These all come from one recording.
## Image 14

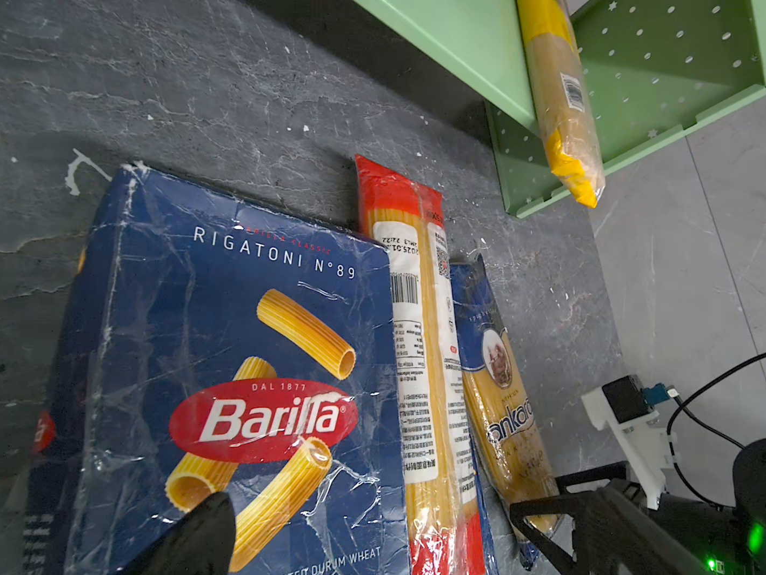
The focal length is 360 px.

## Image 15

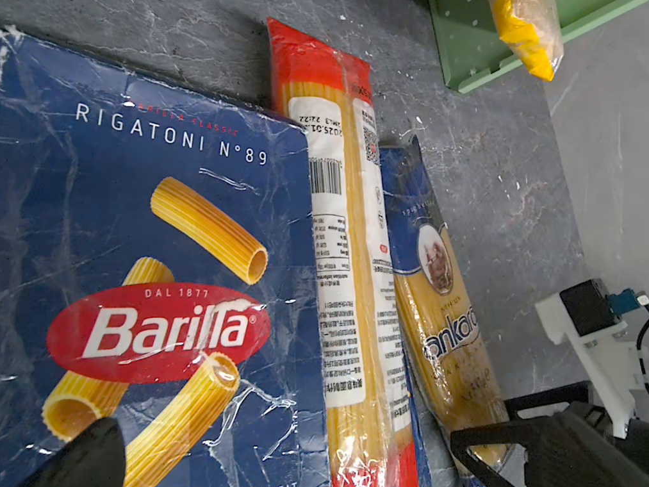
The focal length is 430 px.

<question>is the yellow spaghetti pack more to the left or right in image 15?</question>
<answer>Right</answer>
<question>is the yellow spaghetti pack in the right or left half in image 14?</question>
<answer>Right</answer>
